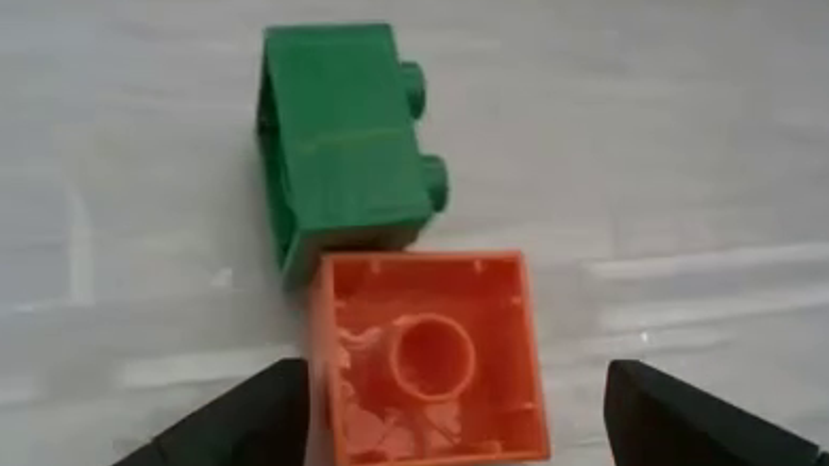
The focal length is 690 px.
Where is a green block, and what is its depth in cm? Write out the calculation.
Pixel: (356, 186)
Endpoints: (330, 27), (366, 247)
Apparent size = sqrt((366 - 330)^2 + (247 - 27)^2) = 223 px
Actual size ≈ 3.5 cm
Depth = focal length * actual size / apparent size = 690 * 3.5 / 223 = 10.8 cm
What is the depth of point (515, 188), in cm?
14.7
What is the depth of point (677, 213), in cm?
15.4
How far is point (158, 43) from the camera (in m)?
0.139
